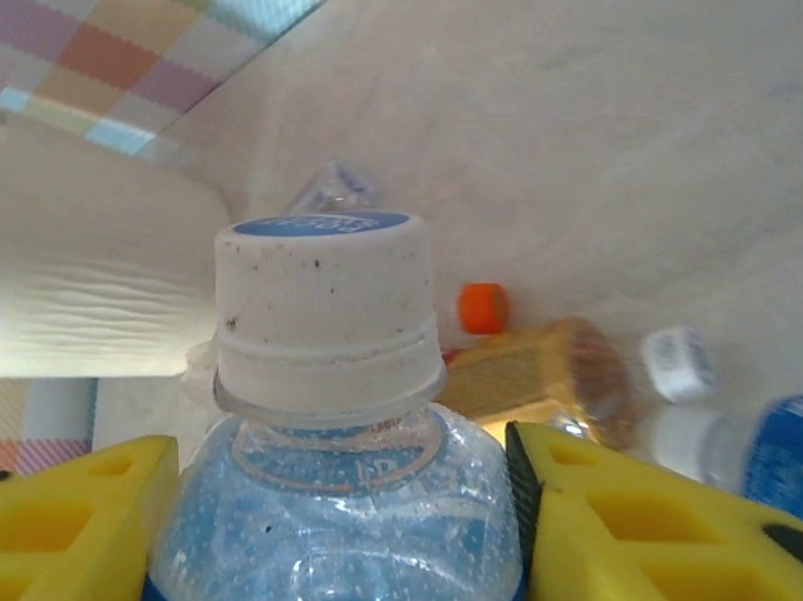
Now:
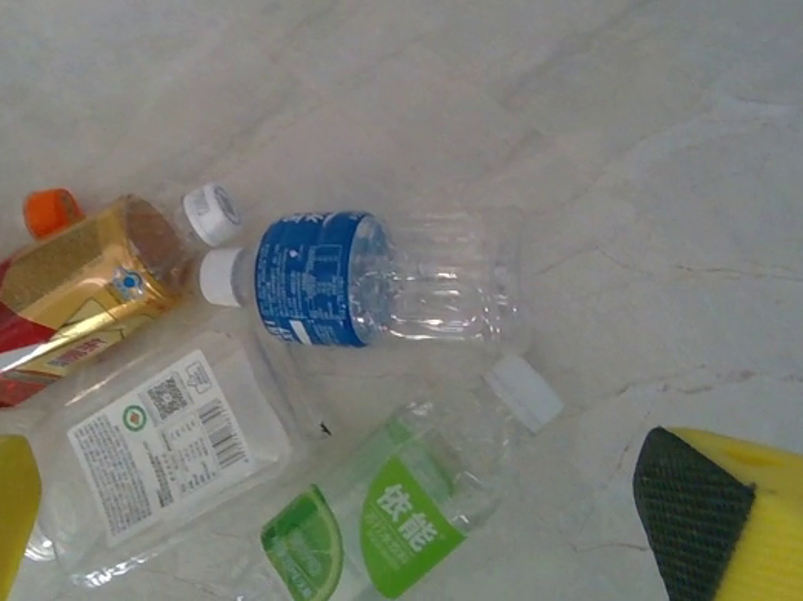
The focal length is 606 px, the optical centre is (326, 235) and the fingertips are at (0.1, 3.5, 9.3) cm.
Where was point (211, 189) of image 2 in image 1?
[681, 337]
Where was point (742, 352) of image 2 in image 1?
out of view
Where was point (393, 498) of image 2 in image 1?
out of view
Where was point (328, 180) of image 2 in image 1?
out of view
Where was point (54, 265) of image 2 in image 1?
[491, 387]
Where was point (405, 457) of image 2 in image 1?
out of view
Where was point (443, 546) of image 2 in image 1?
out of view
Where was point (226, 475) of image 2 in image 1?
out of view
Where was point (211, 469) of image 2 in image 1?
out of view
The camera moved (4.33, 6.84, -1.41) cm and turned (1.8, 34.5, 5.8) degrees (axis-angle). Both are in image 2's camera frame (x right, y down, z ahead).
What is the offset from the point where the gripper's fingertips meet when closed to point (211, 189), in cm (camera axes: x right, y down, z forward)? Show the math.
Match in image 1: (681, 337)
Lens distortion: small
Corrected for the turn = (681, 337) rotated by (-1.8, -34.5, -5.8) degrees = (291, 327)
Shift in y = 327 - 189 = 138 px
Pixels from centre = 327 - 235 = 92 px
Depth = (focal length · move down - pixels from centre · move ahead) / shift = (606 · 6.84 - 92 · (-1.41)) / 138 = (4145.04 - (-129.72)) / 138 = 4274.76 / 138 = 31.0 cm
Right of the camera = (x - centre x) · depth / focal length = (211 - 326) · 31.0 / 606 = -5.9 cm
Down from the camera = (y - centre y) · depth / focal length = (189 - 235) · 31.0 / 606 = -2.4 cm
Offset = (right, down, depth) - fingertips = (-5.9, -2.4, 31.0) - (0.1, 3.5, 9.3) = (-6.0, -5.9, 21.7) cm
Between the fingers? no
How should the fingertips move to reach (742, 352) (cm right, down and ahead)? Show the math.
Match in image 1: out of view, so can't triangulate
Depth by eye ≈ 26.7 cm
Right of the camera ≈ 18.5 cm
Down from the camera ≈ 5.2 cm
Offset = (right, down, depth) - fingertips = (18.5, 5.2, 26.7) - (0.1, 3.5, 9.3) = (18.4, 1.7, 17.4) cm
Between the fingers? no
